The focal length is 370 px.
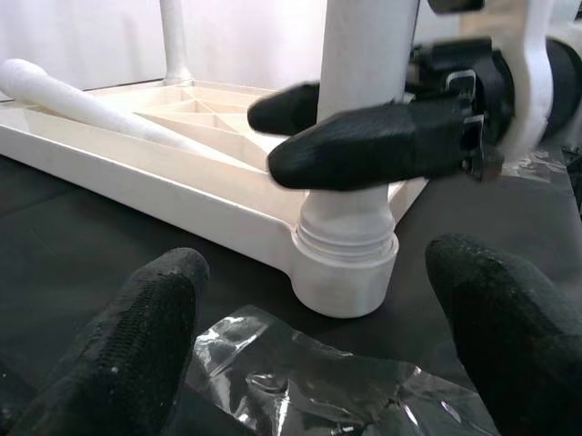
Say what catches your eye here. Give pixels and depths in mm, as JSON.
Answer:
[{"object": "socket", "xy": [346, 272], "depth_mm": 186}]

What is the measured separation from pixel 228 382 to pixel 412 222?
199 mm

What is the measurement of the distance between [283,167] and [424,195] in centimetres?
25.3

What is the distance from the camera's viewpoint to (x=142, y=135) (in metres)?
0.346

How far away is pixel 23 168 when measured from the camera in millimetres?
355

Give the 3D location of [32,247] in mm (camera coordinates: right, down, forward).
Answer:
(-172, 19, 239)

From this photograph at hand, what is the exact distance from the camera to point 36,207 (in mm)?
286

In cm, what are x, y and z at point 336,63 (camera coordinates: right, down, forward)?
(1.7, -6.4, 15.1)

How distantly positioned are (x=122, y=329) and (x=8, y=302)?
0.180 m

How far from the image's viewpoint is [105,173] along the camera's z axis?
0.938 feet

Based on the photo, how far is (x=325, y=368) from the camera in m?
0.165

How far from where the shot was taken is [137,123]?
352 mm

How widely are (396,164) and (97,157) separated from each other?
0.246 metres

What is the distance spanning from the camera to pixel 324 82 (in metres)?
0.160

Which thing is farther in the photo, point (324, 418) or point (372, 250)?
point (372, 250)

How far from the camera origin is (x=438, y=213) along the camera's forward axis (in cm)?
31.6

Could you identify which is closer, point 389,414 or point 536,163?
point 389,414
